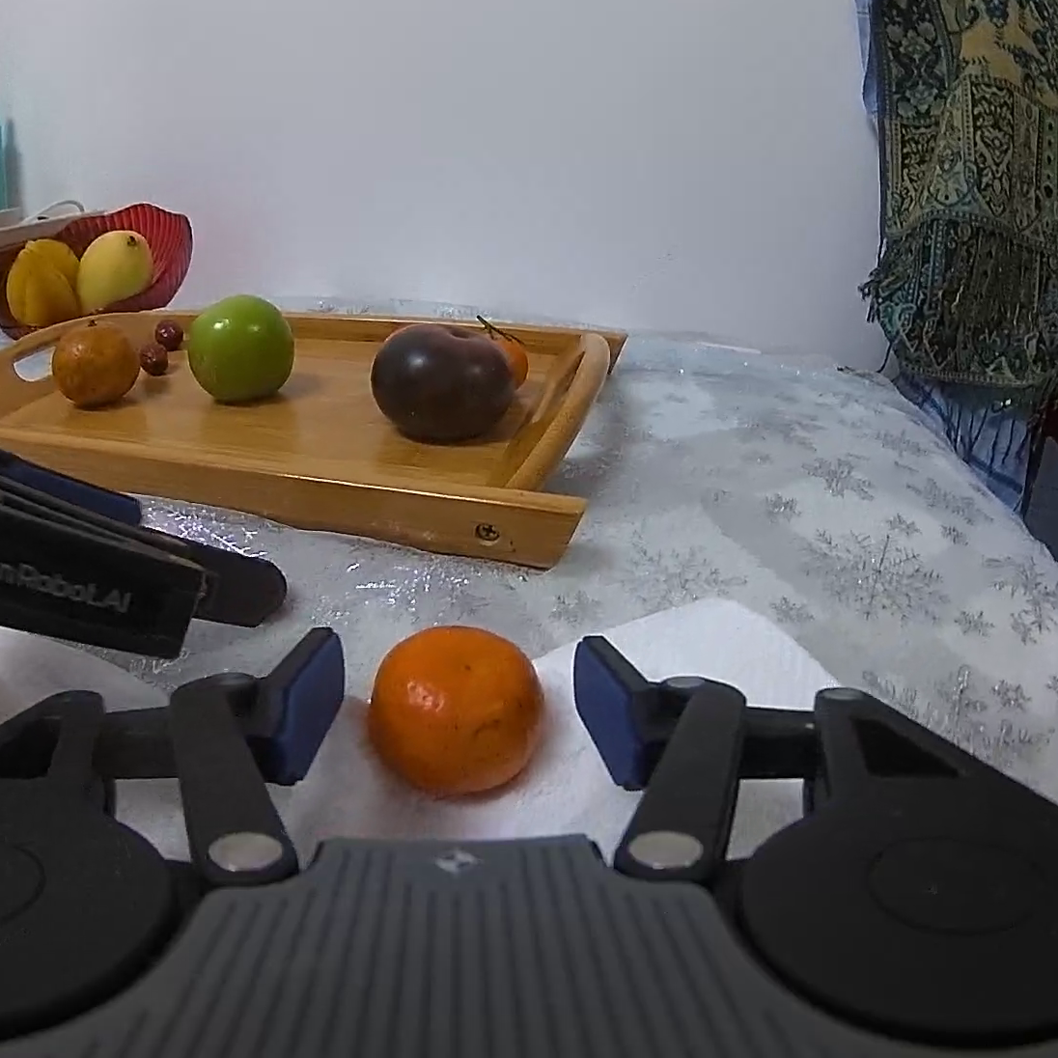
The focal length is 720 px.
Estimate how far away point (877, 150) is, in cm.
59.1
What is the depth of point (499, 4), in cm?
63.3
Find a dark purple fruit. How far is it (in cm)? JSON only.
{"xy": [443, 385], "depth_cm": 30.7}
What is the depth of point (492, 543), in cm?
24.1
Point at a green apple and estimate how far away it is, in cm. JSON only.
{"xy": [238, 342], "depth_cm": 35.4}
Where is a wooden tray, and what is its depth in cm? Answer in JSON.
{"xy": [324, 486], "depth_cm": 24.9}
